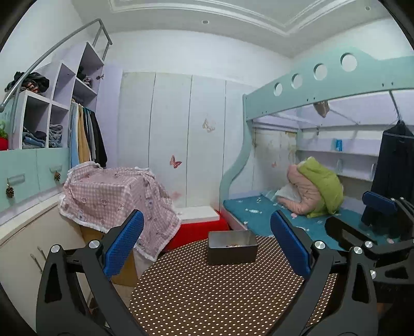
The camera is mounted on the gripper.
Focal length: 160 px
**Question:** Looking at this photo, what's the depth of pixel (225, 214)? Use m. Format: JSON
**Answer:** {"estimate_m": 1.60}

**Question:** How far apart, point to point, are the brown dotted cloth at (207, 296) and the teal mattress at (305, 223)? Use m. Format: JSON
**Answer:** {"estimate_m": 1.22}

**Question:** What's the camera's distance to the grey metal tin at (232, 247)? Use m. Format: JSON
**Answer:** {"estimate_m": 0.39}

**Question:** What's the distance from my viewpoint to the teal mattress at (305, 223)? Use m. Format: JSON
**Answer:** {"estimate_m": 1.12}

**Question:** Tell me if the brown dotted cloth at (207, 296) is beyond 0.1 m from the camera. Format: JSON
**Answer:** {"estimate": true}

**Question:** Compute the depth of pixel (254, 217) in camera coordinates. Use m. Format: JSON
**Answer:** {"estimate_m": 1.32}

**Question:** Quick one: depth of pixel (323, 105)? Use m. Format: JSON
**Answer:** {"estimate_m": 0.81}

